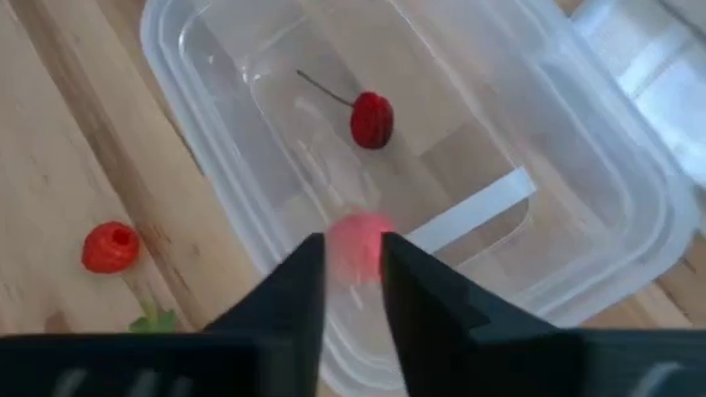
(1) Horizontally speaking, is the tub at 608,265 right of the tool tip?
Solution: yep
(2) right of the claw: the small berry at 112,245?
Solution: nope
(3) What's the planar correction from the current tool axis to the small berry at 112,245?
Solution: left: 10.7 centimeters, down: 3.7 centimeters
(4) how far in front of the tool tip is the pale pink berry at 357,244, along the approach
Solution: roughly 6.2 centimeters
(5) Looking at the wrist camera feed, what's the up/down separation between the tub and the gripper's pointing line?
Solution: down: 0.9 centimeters
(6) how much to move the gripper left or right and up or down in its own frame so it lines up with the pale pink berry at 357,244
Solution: right: 0.7 centimeters, down: 3.3 centimeters
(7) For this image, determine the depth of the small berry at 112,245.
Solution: roughly 18.5 centimeters
